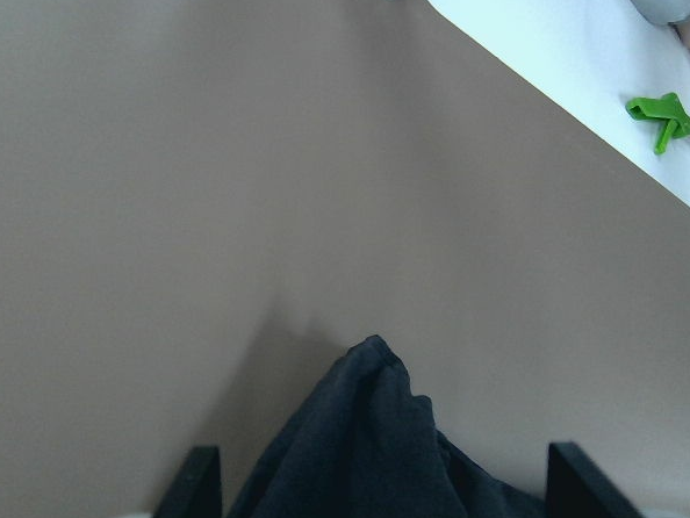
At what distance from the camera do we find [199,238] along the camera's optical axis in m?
0.282

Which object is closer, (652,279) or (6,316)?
(6,316)

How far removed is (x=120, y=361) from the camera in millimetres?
239

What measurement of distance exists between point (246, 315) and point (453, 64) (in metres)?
0.303

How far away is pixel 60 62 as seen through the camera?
0.273m

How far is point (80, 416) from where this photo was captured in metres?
0.222

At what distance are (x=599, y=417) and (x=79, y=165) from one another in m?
0.412

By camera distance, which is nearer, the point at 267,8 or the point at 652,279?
the point at 267,8

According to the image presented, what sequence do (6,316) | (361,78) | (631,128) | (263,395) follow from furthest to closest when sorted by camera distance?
(631,128), (361,78), (263,395), (6,316)

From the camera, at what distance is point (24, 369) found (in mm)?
217

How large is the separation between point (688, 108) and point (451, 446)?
2.885 feet

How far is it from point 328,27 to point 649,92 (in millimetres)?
681

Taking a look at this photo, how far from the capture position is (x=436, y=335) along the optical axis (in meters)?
0.359

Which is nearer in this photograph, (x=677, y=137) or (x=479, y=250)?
(x=479, y=250)

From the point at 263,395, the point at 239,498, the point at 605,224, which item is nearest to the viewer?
the point at 239,498

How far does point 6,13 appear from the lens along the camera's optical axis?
0.265 m

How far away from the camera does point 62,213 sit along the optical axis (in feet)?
0.810

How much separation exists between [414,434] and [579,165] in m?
0.357

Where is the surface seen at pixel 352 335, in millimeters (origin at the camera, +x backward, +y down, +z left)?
(-319, 45, -4)

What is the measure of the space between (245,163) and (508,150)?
0.258m

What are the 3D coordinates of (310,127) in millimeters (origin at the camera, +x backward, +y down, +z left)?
(-356, -87, 23)

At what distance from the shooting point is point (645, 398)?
18.84 inches

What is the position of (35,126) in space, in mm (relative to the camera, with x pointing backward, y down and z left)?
(-254, -63, 147)
